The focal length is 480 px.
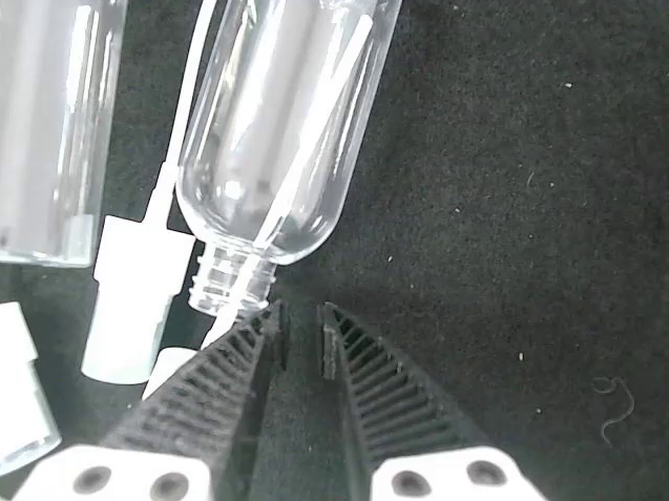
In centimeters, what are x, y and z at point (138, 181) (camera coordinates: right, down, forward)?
(-5.8, -2.0, 13.9)

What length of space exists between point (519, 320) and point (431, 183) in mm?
45

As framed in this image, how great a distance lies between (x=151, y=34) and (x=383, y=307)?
0.11 meters

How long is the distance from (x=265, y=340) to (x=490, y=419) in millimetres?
68

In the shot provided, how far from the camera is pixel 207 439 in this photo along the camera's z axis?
0.274ft

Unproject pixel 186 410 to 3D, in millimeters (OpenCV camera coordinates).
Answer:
(-28, 30, 89)

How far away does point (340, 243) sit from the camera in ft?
0.45

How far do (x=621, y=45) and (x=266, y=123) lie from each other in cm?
10.4

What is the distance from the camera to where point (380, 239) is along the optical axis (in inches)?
5.36

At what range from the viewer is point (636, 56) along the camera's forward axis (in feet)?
0.45

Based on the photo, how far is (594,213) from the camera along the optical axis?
0.442ft

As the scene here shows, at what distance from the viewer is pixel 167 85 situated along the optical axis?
0.462ft

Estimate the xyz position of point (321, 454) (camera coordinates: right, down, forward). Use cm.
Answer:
(-0.3, 5.6, 13.3)

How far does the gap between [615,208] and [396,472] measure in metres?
0.10

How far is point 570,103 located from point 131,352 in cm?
13.9

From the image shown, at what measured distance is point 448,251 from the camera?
13.5 centimetres

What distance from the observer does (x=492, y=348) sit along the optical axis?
0.13 m

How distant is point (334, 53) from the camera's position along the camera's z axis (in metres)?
0.13
